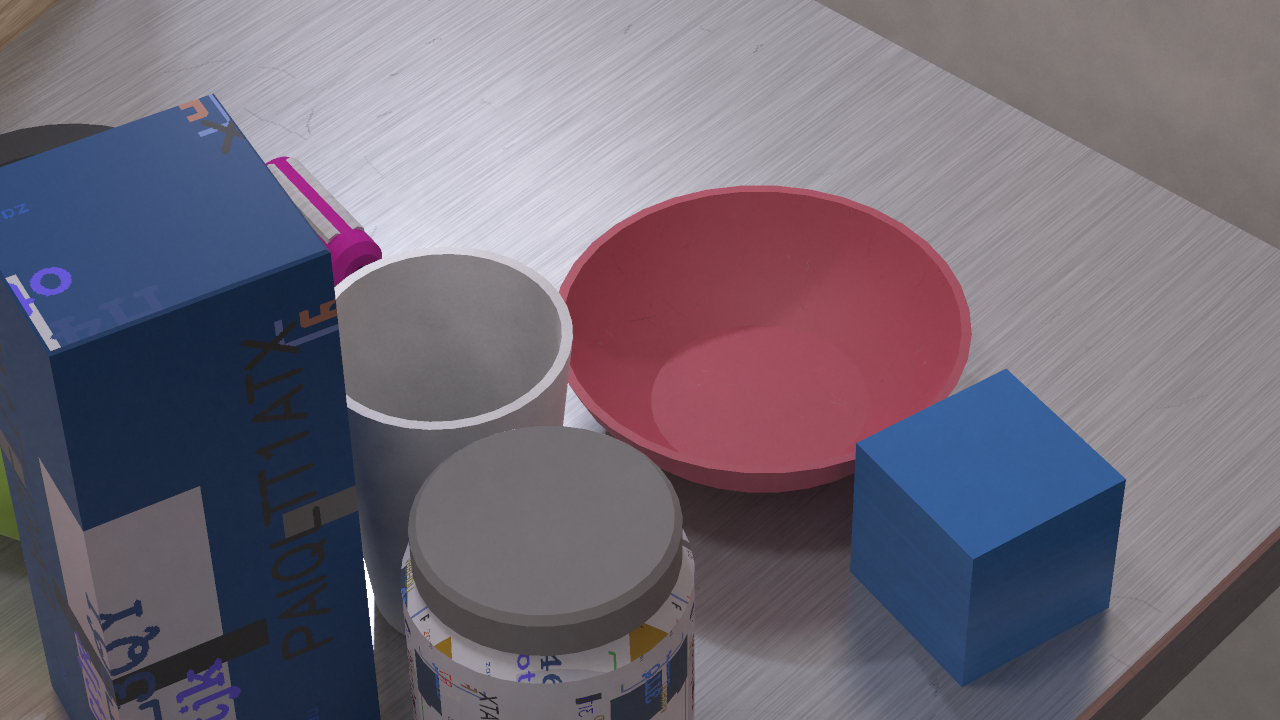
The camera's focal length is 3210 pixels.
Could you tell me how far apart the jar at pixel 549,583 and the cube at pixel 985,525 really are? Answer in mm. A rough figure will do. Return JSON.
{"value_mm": 146}
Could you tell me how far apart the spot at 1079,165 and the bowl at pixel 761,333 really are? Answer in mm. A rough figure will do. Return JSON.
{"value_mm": 138}
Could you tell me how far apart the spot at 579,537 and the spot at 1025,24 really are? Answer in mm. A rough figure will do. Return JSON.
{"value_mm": 501}
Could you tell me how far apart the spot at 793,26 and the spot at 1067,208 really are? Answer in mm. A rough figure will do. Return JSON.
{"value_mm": 131}
